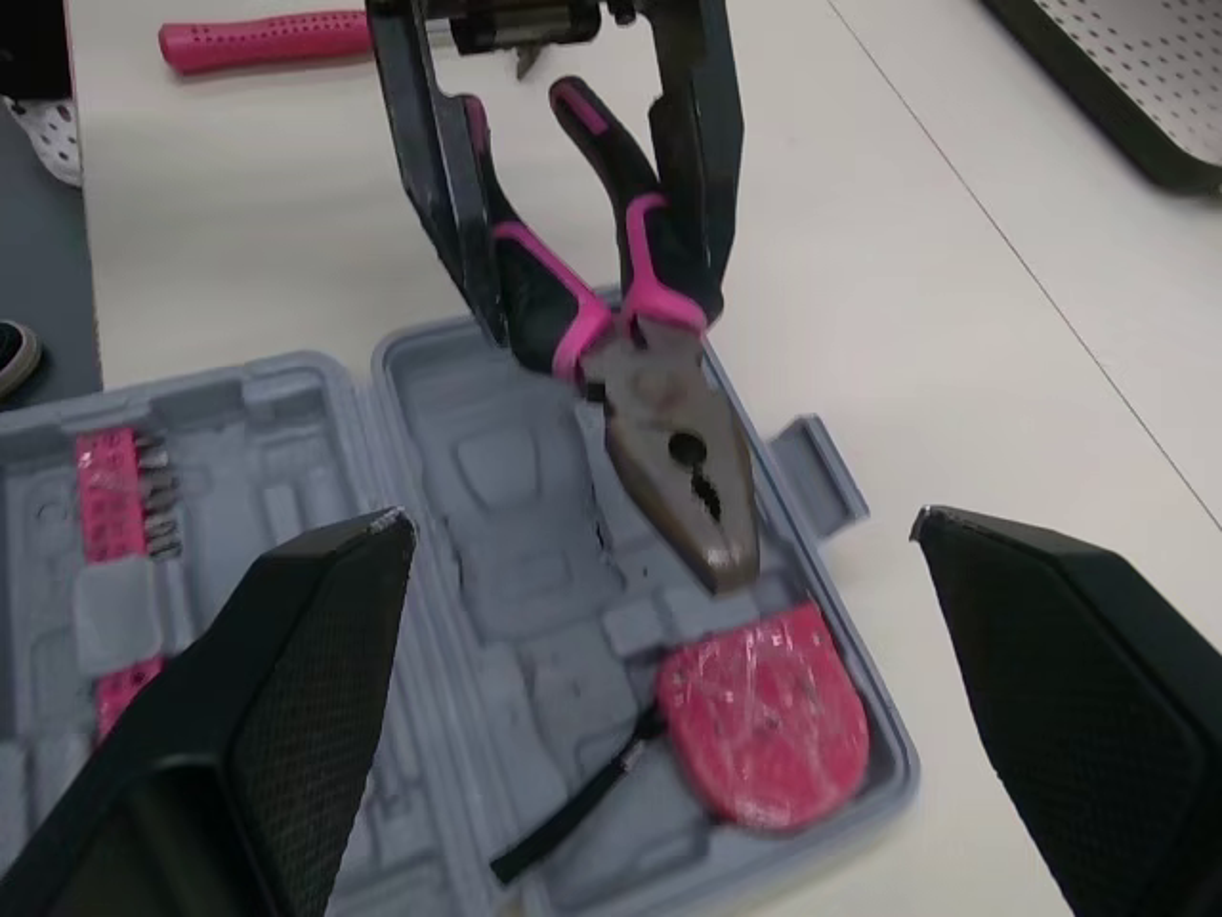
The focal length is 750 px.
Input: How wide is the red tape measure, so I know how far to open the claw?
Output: About 5.8 cm, judging by the image.
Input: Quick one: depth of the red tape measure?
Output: The red tape measure sits about 21.5 cm away.
